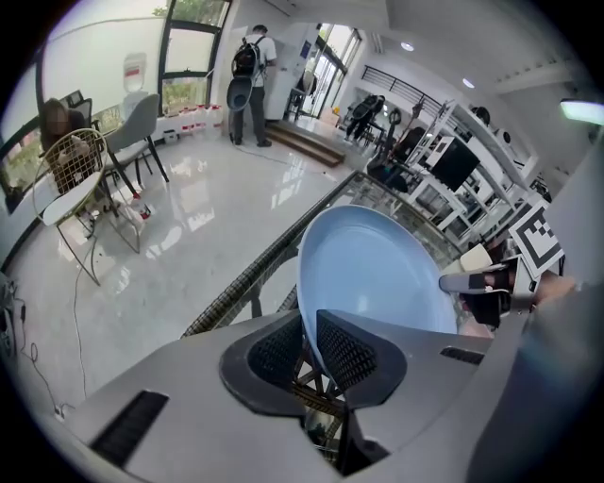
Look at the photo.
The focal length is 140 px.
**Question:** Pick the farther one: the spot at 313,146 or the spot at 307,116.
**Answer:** spot at 307,116

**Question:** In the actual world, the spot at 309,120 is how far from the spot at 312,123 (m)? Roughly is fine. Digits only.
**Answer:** 0.4

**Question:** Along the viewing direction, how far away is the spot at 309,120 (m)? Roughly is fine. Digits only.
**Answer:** 3.6

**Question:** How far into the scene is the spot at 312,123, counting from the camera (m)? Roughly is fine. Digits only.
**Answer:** 3.4

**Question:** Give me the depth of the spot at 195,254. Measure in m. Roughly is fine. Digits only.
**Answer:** 0.7

